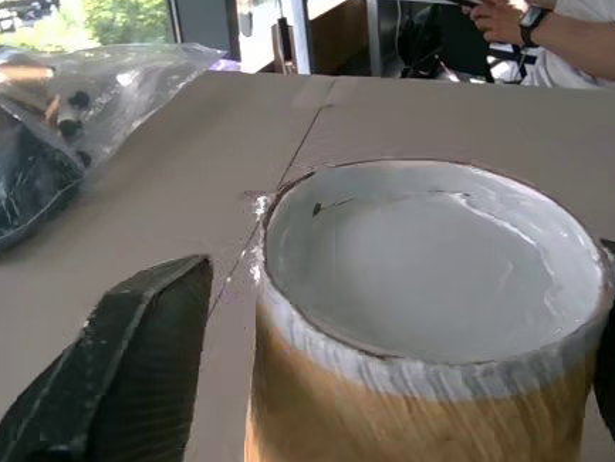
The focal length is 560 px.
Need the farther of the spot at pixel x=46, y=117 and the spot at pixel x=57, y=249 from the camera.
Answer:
spot at pixel x=46, y=117
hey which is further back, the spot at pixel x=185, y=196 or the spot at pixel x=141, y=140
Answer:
spot at pixel x=141, y=140
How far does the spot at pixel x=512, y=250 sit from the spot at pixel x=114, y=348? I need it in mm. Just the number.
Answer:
63
